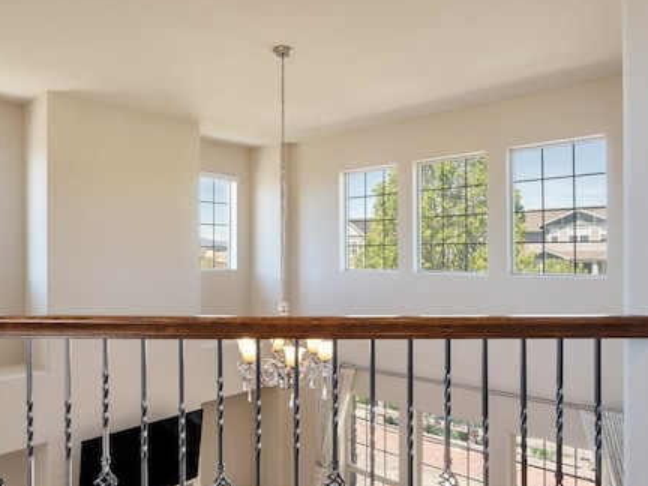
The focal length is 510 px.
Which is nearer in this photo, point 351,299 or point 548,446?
point 548,446

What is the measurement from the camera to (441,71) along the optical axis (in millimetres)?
4402

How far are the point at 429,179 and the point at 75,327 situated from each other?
16.5 ft

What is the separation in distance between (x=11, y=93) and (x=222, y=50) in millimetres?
2292

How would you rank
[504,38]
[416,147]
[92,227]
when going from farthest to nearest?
[416,147] → [92,227] → [504,38]

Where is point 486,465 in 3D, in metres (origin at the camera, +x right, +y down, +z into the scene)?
(0.48, 0.66, 1.59)

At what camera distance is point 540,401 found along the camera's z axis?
4987 millimetres

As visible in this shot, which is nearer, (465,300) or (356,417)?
(465,300)

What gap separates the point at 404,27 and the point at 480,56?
0.89 m

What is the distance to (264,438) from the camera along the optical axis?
7.38 meters

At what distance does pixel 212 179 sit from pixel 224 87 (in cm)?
252

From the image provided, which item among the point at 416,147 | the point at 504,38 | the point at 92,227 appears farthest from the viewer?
the point at 416,147

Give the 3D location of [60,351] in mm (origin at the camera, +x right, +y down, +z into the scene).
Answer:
(-2427, 1004, 4445)

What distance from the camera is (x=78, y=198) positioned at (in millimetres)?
4717

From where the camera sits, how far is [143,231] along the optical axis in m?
5.28

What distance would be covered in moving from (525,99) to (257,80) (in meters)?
2.60

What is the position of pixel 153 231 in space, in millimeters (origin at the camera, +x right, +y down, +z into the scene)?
(-1852, -122, 5376)

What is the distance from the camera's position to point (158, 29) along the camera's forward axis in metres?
3.33

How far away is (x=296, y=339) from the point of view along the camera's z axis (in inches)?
55.9

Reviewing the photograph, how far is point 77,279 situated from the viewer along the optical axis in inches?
184

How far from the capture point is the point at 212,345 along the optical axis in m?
5.83

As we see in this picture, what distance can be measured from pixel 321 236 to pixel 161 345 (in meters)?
2.67
